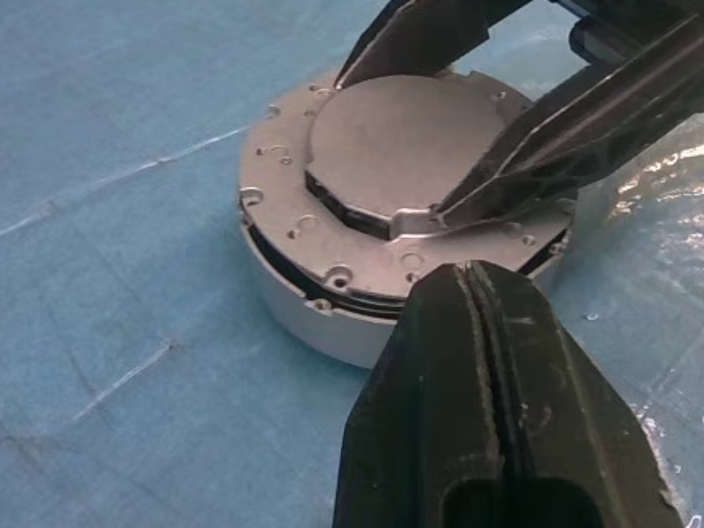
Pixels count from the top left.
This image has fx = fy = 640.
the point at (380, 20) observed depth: 17.5 cm
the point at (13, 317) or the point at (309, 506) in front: The point at (309, 506)
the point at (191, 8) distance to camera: 28.9 cm
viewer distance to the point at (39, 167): 22.5 cm
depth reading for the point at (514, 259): 14.3 cm
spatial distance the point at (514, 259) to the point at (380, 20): 8.0 cm
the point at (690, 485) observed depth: 15.3 cm
